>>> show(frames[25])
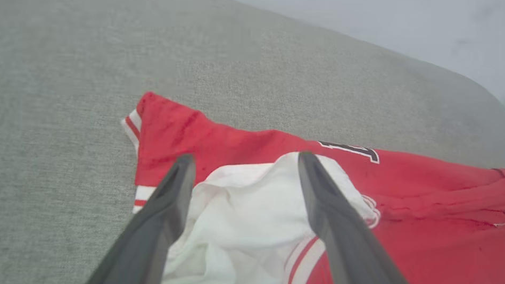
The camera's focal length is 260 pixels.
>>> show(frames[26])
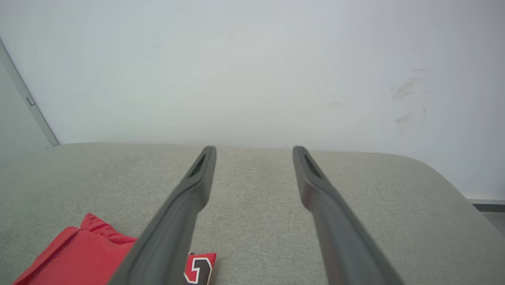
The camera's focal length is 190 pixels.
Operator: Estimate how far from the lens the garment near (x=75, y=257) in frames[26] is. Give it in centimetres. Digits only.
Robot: 21
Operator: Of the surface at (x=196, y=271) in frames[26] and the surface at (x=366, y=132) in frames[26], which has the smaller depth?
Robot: surface at (x=196, y=271) in frames[26]
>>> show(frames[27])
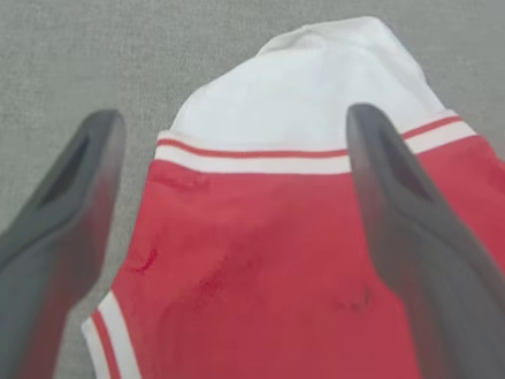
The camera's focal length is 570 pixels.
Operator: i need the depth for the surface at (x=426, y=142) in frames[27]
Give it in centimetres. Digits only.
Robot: 29
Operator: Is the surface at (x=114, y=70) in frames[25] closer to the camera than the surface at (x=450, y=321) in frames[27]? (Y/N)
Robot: N
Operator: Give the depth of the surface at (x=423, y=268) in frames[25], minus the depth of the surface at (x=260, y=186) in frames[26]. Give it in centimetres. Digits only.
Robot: -14
